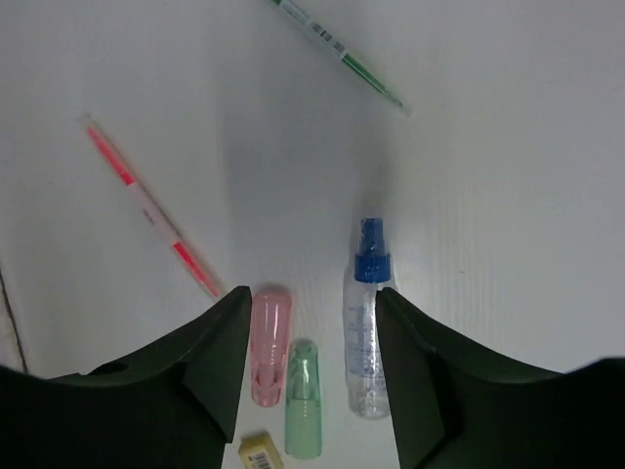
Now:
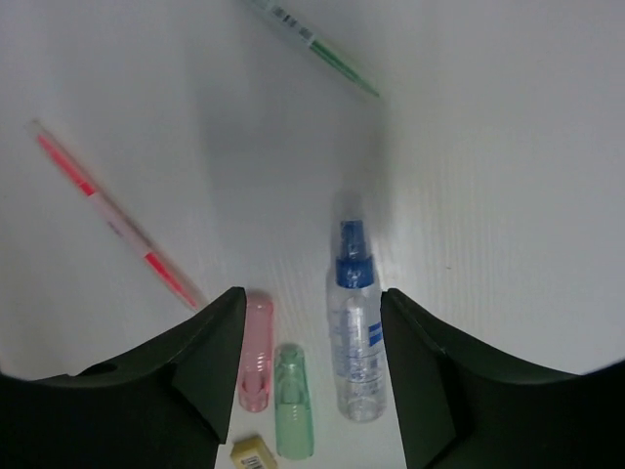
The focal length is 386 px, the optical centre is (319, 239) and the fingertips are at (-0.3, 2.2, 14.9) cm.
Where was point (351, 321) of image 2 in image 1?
[366, 318]
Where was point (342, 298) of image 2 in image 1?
[359, 294]
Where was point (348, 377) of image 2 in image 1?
[360, 373]
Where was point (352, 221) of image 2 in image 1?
[372, 218]
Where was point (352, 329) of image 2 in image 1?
[366, 326]
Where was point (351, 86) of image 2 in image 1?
[376, 95]
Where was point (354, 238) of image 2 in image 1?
[374, 235]
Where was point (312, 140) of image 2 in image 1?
[338, 142]
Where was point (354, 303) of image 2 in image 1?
[370, 299]
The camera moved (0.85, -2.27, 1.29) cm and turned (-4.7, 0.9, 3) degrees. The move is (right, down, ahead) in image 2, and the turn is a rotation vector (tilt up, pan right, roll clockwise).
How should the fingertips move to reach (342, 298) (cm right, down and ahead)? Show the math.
Same point in image 1: (359, 294)
Lens distortion: small
Corrected for the turn = (359, 294) rotated by (4.7, -0.9, -3) degrees = (355, 260)
Disparity in y = 260 - 298 = -38 px
Pixels from centre = 260 - 239 = 21 px
Depth = (focal length * move down - pixels from centre * move ahead) / disparity = (386 * (-2.27) - 21 * 1.29) / (-38) = (-876.22 - 27.09) / (-38) = -903.31 / (-38) = 23.8 cm
Right of the camera = (x - centre x) * depth / focal length = (342 - 319) * 23.8 / 386 = 1.4 cm
Down from the camera = (y - centre y) * depth / focal length = (298 - 239) * 23.8 / 386 = 3.6 cm
From the fingertips = (right, down, depth) - fingertips = (1.4, 3.6, 23.8) - (-0.3, 2.2, 14.9) = (1.7, 1.4, 8.9) cm
Between the fingers? no
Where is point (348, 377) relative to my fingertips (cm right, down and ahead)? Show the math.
Same point in image 1: (360, 373)
Lens distortion: small
Corrected for the turn = (360, 373) rotated by (4.7, -0.9, -3) degrees = (359, 336)
Disparity in y = 336 - 377 = -41 px
Pixels from centre = 336 - 239 = 97 px
Depth = (focal length * move down - pixels from centre * move ahead) / disparity = (386 * (-2.27) - 97 * 1.29) / (-41) = (-876.22 - 125.13) / (-41) = -1001.35 / (-41) = 24.4 cm
Right of the camera = (x - centre x) * depth / focal length = (348 - 319) * 24.4 / 386 = 1.8 cm
Down from the camera = (y - centre y) * depth / focal length = (377 - 239) * 24.4 / 386 = 8.7 cm
From the fingertips = (right, down, depth) - fingertips = (1.8, 8.7, 24.4) - (-0.3, 2.2, 14.9) = (2.1, 6.5, 9.5) cm
Between the fingers? no
